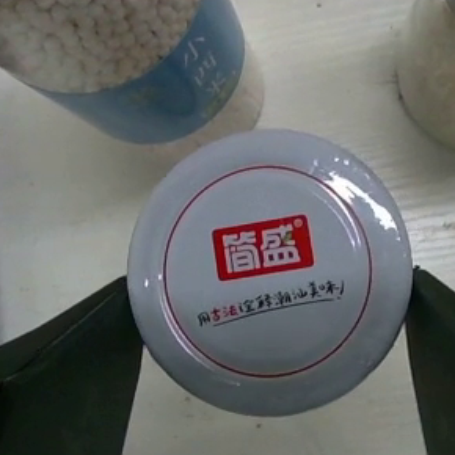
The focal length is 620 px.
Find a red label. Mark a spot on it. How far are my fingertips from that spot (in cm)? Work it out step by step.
Where the fingertips would meet: at (273, 288), depth ≈ 14.9 cm
Red label: at (276, 245), depth ≈ 12.4 cm
Ahead = object depth - fingertip depth = 12.4 - 14.9 = -2.5 cm
Right of the fingertips ≈ 0.1 cm
Down from the fingertips ≈ -1.2 cm
Distance = sqrt(ahead^2 + right^2 + down^2) = sqrt((-2.5)^2 + 0.1^2 + (-1.2)^2) = 2.8 cm
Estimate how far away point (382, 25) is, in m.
0.23
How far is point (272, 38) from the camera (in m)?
0.24
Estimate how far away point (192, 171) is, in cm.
12.9
